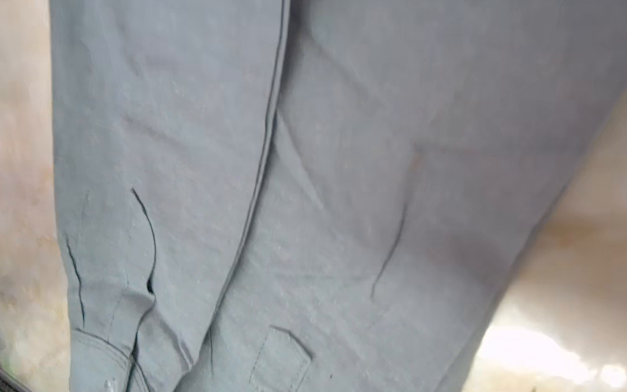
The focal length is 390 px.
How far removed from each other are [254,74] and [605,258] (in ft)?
0.434

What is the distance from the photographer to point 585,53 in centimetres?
11.0

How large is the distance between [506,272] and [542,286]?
0.036ft

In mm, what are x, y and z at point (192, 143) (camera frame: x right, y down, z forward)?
(-56, -22, 181)

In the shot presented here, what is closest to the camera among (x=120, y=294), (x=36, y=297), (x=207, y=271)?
(x=207, y=271)

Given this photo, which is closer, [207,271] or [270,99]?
[270,99]

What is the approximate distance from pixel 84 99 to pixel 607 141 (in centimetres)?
23.9

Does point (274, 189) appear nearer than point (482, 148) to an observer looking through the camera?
No

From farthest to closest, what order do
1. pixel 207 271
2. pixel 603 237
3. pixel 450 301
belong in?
pixel 207 271 > pixel 450 301 > pixel 603 237

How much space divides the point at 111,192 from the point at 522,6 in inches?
8.50

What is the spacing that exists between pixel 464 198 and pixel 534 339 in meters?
0.050

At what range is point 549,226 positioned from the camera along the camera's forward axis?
120 millimetres

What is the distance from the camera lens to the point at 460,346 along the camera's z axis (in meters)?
0.139

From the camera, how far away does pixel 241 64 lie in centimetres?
15.7

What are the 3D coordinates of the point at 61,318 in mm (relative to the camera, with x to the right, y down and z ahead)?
(-211, 96, 315)

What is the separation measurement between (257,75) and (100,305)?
0.186 m

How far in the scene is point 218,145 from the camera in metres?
0.172

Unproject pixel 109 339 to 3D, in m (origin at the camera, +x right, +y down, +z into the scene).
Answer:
(-0.130, 0.086, 0.240)

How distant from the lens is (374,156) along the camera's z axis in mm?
144

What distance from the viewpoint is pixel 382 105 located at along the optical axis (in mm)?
140

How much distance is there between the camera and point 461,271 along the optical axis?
0.135m

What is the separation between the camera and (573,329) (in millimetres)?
120

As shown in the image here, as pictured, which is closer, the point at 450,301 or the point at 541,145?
the point at 541,145
